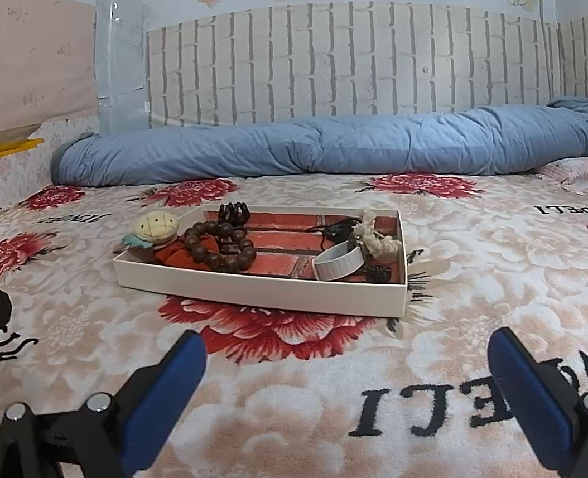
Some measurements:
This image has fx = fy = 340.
quick check: the spot at (192, 49) or the small plush charm at (155, 229) closer to cam?
=> the small plush charm at (155, 229)
Please give distance of the spot at (124, 31) from the small plush charm at (155, 229).
=> about 141.0cm
Between the spot at (406, 378) and the spot at (258, 390), what's the distance?
=> about 10.8cm
